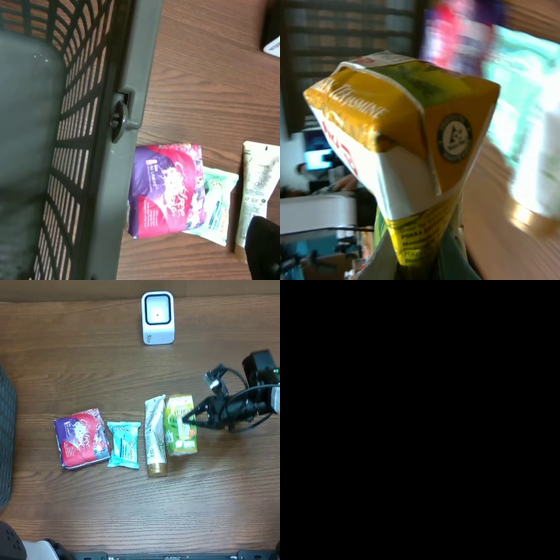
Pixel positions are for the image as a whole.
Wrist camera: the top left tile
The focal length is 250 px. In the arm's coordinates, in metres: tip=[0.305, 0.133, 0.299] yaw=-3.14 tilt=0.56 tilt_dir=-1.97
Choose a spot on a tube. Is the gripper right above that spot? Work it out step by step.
Tube: at (260, 191)
Going straight down, the gripper lands at: (88, 206)
Offset right in the picture ≈ 0.334 m
Offset up in the picture ≈ -0.034 m (as if seen from straight overhead; perspective puts the point's pixel above the landing spot)
Picture right, in the arm's axes = (cos(yaw), sin(yaw)) = (cos(-3.14), sin(-3.14)) = (-1.000, -0.002)
Picture up, in the arm's axes = (-sin(yaw), cos(yaw)) = (0.002, -1.000)
Move = offset right × picture right + offset up × picture up = 0.334 × (-1.000, -0.002) + (-0.034) × (0.002, -1.000) = (-0.334, 0.033) m
Target = tip + move = (0.305, 0.133) + (-0.334, 0.033) = (-0.029, 0.166) m
Length of the move = √((-0.334)² + 0.033²) = 0.336 m
Lined up (within 0.02 m)? 0.336 ≥ 0.02, so no
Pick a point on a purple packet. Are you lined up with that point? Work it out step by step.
Purple packet: at (164, 186)
Going straight down, the gripper lands at: (88, 206)
Offset right in the picture ≈ 0.144 m
Offset up in the picture ≈ -0.017 m (as if seen from straight overhead; perspective puts the point's pixel above the landing spot)
Picture right, in the arm's axes = (cos(yaw), sin(yaw)) = (cos(-3.14), sin(-3.14)) = (-1.000, -0.002)
Picture up, in the arm's axes = (-sin(yaw), cos(yaw)) = (0.002, -1.000)
Move = offset right × picture right + offset up × picture up = 0.144 × (-1.000, -0.002) + (-0.017) × (0.002, -1.000) = (-0.144, 0.017) m
Target = tip + move = (0.305, 0.133) + (-0.144, 0.017) = (0.161, 0.150) m
Length of the move = √((-0.144)² + 0.017²) = 0.145 m
Lined up (within 0.02 m)? 0.145 ≥ 0.02, so no
